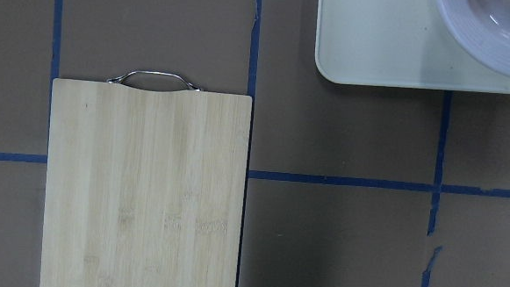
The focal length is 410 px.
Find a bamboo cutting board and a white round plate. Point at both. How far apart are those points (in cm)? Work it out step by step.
Bamboo cutting board: at (147, 165), depth ≈ 49.9 cm
White round plate: at (473, 7), depth ≈ 47.1 cm
Offset across the image ≈ 42.5 cm
Depth offset = 49.9 - 47.1 = 2.8 cm
Total distance = √(offset across the image² + depth offset²) = √(42.5² + 2.8²) = 42.6 cm
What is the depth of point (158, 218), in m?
0.503
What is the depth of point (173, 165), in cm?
49.9
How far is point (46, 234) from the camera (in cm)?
50.6
